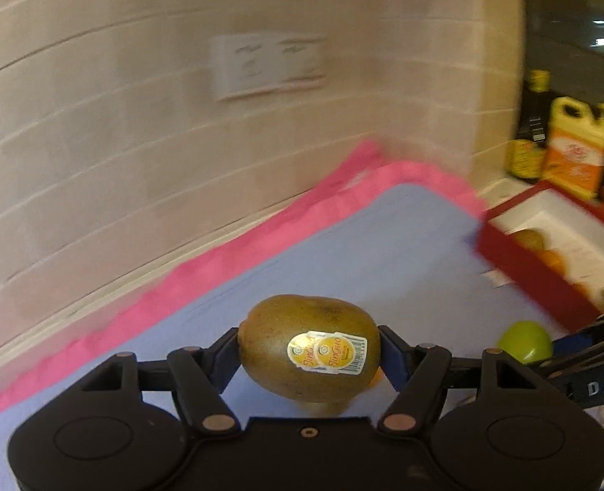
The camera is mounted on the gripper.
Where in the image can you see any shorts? I can't see the shorts here.
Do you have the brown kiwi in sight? yes
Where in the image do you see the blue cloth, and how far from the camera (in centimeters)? (349, 267), 39.4 cm
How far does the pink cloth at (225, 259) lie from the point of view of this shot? 41.0 cm
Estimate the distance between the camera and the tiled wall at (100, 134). 27.2 cm
